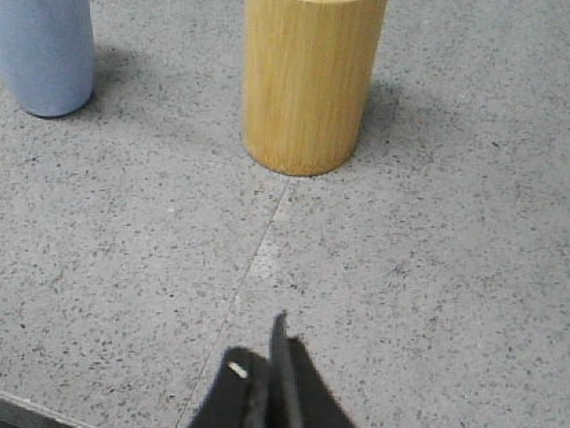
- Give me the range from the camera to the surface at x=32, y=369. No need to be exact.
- 13 in
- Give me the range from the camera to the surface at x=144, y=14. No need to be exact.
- 22 in
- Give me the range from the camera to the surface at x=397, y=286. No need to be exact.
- 15 in
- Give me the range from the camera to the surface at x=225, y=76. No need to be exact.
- 20 in
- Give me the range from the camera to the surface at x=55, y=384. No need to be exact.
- 13 in
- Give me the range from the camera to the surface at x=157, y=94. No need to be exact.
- 19 in
